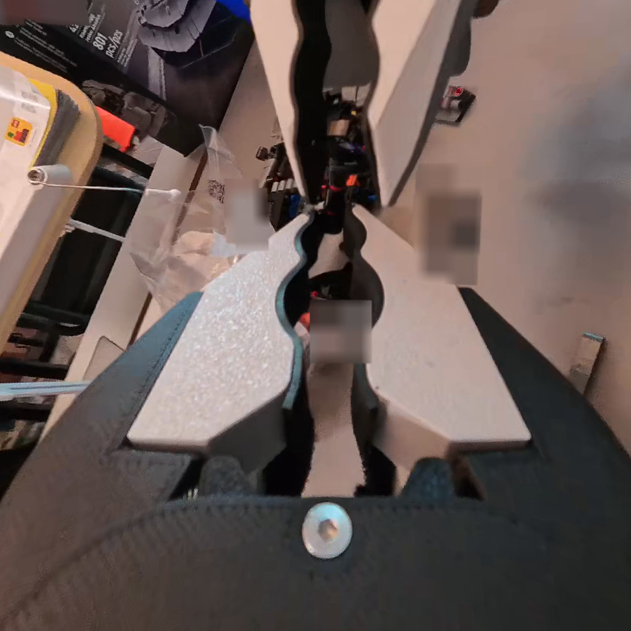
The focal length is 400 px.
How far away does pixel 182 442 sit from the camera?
2.68 inches

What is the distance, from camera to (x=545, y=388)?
0.073 metres

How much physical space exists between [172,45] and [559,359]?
0.527m

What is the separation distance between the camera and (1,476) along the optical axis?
70.00 inches

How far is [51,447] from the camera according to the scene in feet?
0.223

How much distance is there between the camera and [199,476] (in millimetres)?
66

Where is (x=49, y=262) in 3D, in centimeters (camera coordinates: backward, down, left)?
(-118.1, -17.0, 76.9)

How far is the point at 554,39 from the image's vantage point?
22.0 cm

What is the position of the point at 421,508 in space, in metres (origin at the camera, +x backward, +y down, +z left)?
(-0.055, 0.024, -0.014)

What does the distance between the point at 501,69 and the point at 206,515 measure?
0.990 feet

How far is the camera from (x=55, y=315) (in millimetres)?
1212

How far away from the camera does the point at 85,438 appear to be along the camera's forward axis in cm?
6.9

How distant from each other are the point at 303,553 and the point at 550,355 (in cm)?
18.4

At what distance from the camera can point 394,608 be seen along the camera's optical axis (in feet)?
0.159

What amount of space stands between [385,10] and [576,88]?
18.3 centimetres

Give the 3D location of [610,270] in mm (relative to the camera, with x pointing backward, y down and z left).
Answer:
(-183, -23, -141)
